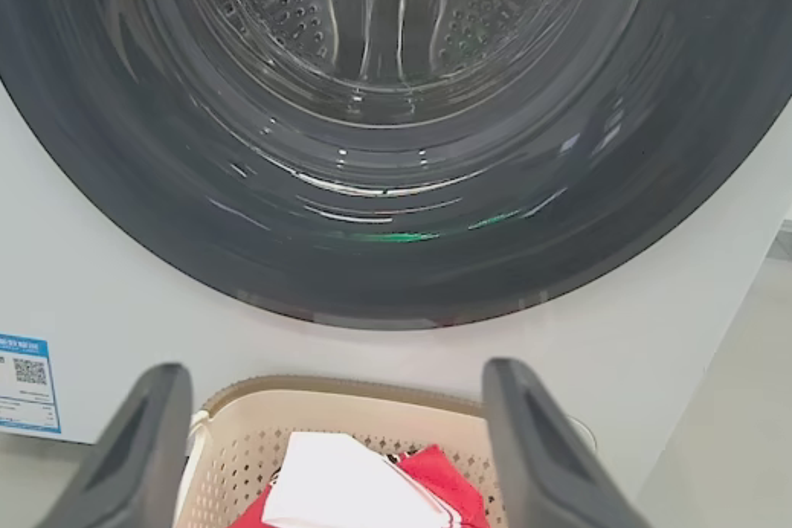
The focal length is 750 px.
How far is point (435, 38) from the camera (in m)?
0.494
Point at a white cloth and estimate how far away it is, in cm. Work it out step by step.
Pixel: (347, 501)
Edges: (281, 473), (459, 524)
Span in pixels = √((459 - 281)² + (524 - 473)²) = 185 px
Actual span ≈ 12.8 cm
Depth = focal length × actual span / span in pixels = 750 × 12.8 / 185 = 51.9 cm
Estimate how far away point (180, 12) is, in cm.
48.2
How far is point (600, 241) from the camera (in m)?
0.477
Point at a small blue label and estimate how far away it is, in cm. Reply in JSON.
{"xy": [8, 356], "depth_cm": 60.3}
